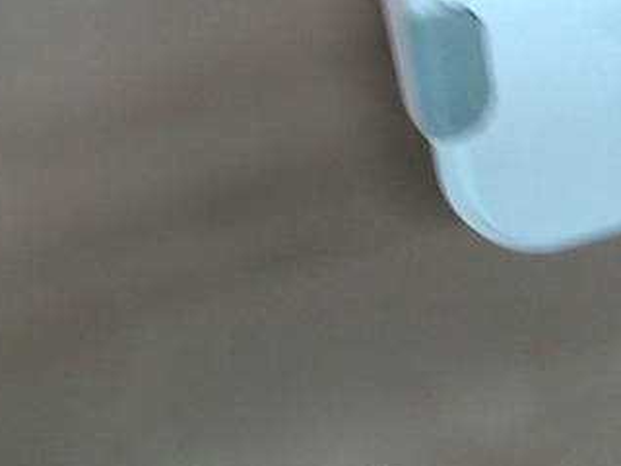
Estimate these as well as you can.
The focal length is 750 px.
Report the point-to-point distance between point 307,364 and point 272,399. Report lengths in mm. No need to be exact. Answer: Around 42 millimeters
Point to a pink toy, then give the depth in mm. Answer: I don't see a pink toy.
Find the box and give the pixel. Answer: 616,26
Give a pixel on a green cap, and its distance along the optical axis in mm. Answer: I can't find the green cap in this picture.
